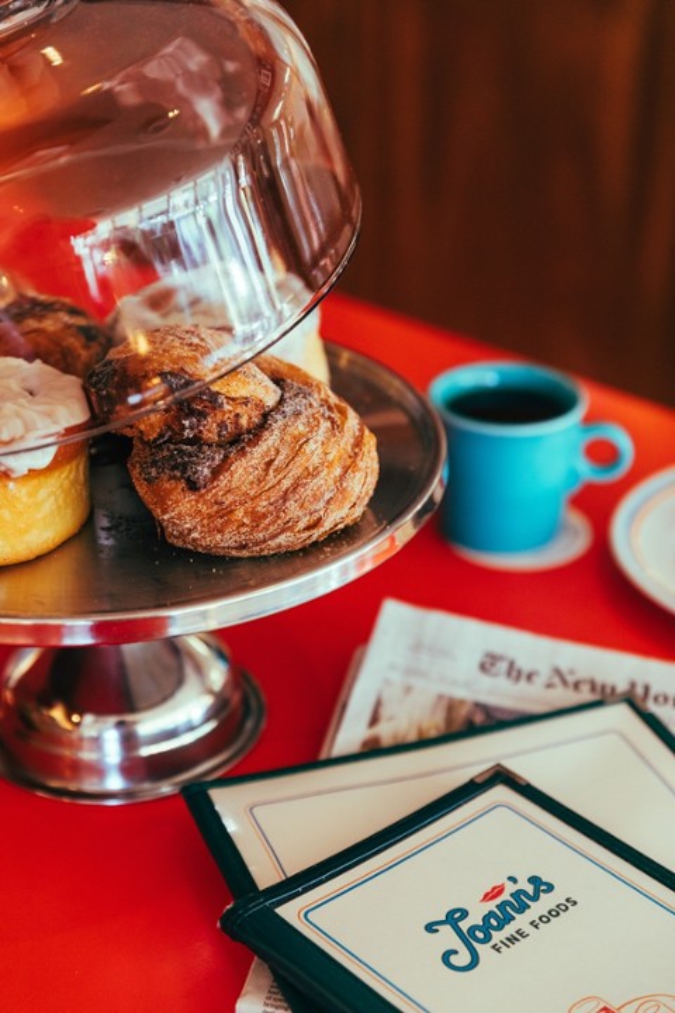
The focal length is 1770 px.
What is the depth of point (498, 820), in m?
0.742
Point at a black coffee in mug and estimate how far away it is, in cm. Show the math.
Location: (508, 405)
Endpoints: (446, 405), (568, 405)
Span in the image = 568 − 446 = 122 px
Physical span ≈ 6.8 cm
Depth = focal length × physical span / span in the image = 1770 × 6.8 / 122 = 98.7 cm
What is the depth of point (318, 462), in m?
0.764
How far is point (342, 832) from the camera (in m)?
0.751
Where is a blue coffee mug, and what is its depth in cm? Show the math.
Location: (516, 453)
Endpoints: (499, 552), (532, 365)
Span in the image = √((532 − 499)² + (552 − 365)²) = 190 px
Physical span ≈ 10.3 cm
Depth = focal length × physical span / span in the image = 1770 × 10.3 / 190 = 96.0 cm
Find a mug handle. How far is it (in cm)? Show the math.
Location: (606, 438)
Endpoints: (599, 481), (611, 422)
Span in the image = √((611 − 599)² + (481 − 422)²) = 60 px
Physical span ≈ 3.3 cm
Depth = focal length × physical span / span in the image = 1770 × 3.3 / 60 = 97.3 cm
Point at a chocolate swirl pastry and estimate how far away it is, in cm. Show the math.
Location: (252, 460)
Endpoints: (128, 460), (376, 463)
Span in the image = √((376 − 128)² + (463 − 460)²) = 248 px
Physical span ≈ 10.6 cm
Depth = focal length × physical span / span in the image = 1770 × 10.6 / 248 = 75.7 cm
